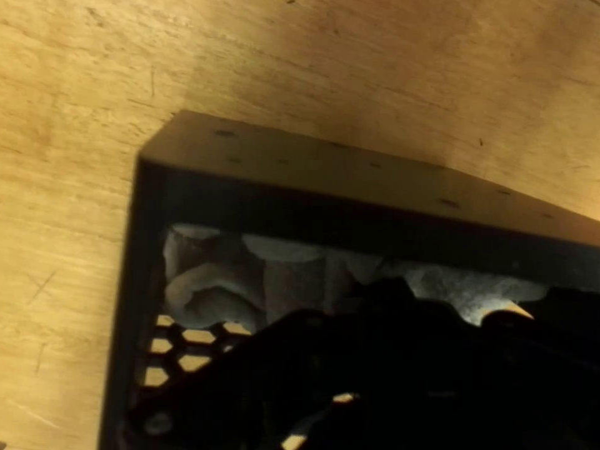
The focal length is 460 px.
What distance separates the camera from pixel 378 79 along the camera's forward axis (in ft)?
0.699

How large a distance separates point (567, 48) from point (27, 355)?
302mm

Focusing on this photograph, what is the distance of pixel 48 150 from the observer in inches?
7.73

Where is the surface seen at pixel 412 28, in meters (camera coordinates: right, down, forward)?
(0.051, -0.089, 0.209)

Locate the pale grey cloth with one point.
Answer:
(293,278)

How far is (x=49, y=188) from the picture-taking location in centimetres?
20.1

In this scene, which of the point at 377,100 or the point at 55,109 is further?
the point at 377,100

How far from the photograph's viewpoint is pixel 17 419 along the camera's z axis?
23.1 centimetres

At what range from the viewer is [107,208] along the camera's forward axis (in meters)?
0.208

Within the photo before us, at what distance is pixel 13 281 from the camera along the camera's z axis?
0.210 metres

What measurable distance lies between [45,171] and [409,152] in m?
0.167

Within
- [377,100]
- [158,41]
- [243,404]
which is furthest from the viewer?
[377,100]

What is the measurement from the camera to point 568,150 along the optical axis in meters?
0.242

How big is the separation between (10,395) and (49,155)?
0.124m

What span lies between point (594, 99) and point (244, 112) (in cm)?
17.8

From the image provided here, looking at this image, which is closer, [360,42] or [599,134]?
[360,42]

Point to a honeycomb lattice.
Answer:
(175, 349)

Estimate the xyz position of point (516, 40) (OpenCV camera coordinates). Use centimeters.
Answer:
(10.3, -8.8, 21.9)

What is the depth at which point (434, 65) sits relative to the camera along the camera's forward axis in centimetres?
21.6
